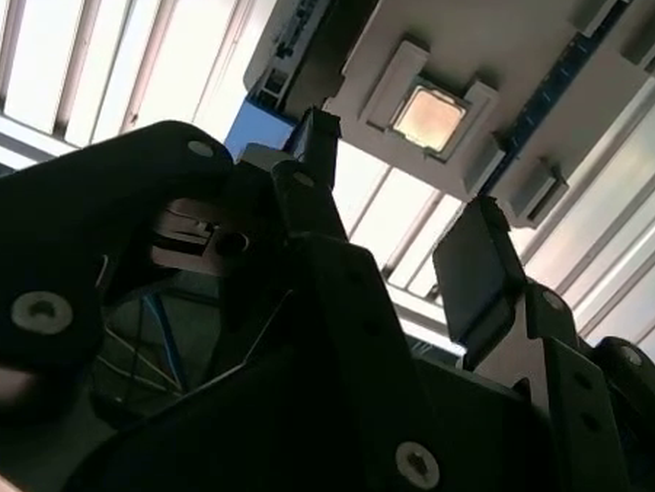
**Question:** Report the depth value at the spot at 320,8. Report lengths in millimeters. Roughly is fine. Just the number.
**Answer:** 174

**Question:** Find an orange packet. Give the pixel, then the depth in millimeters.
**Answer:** no orange packet visible

**Question:** How far is the disk at 335,2 located from the spot at 307,248? Report lengths in millimeters. Roughly is fine. Just the number.
**Answer:** 109

